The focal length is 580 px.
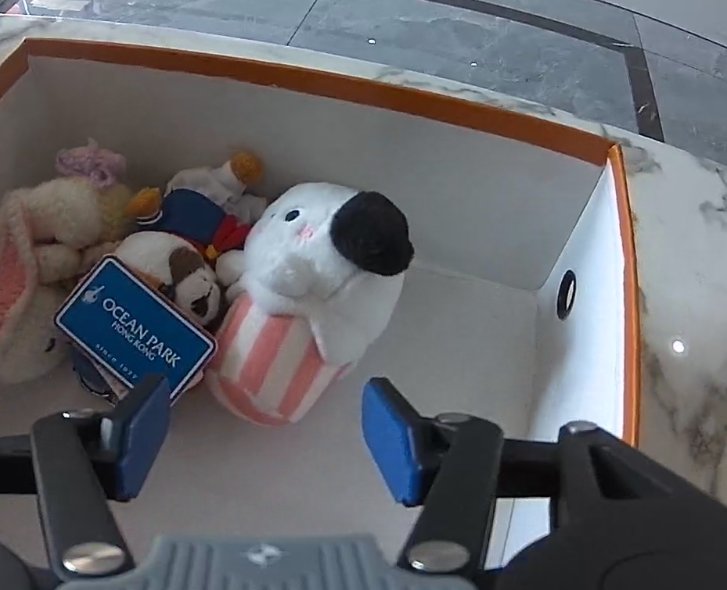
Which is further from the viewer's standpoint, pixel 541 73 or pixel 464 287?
pixel 541 73

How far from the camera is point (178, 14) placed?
1.183 metres

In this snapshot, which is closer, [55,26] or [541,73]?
[55,26]

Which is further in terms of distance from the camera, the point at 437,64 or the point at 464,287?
the point at 437,64

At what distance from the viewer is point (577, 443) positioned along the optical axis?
8.9 centimetres

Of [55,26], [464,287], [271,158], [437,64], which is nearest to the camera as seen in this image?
[271,158]

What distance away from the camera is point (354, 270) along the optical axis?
23.8 centimetres

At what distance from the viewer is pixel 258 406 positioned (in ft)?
0.772

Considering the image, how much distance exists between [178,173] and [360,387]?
0.141m

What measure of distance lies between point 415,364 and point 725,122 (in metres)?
1.243

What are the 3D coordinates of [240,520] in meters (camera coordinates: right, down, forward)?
(-0.052, 0.102, 0.244)

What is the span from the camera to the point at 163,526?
9.34 inches

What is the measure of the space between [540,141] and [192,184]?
0.165 metres

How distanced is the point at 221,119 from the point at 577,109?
100.0cm

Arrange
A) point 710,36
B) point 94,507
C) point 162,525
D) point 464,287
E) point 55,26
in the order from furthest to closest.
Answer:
point 710,36
point 55,26
point 464,287
point 162,525
point 94,507

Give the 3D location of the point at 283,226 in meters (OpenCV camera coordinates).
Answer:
(-0.034, -0.030, 0.251)

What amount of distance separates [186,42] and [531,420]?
1.273ft

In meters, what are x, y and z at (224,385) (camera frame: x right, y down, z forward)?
(-0.056, 0.038, 0.235)

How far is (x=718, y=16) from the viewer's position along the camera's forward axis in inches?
49.68

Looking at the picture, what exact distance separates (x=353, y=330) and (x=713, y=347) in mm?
238

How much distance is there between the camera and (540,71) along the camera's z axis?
3.736 feet

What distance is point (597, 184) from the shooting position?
0.806 feet

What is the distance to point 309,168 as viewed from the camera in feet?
0.919
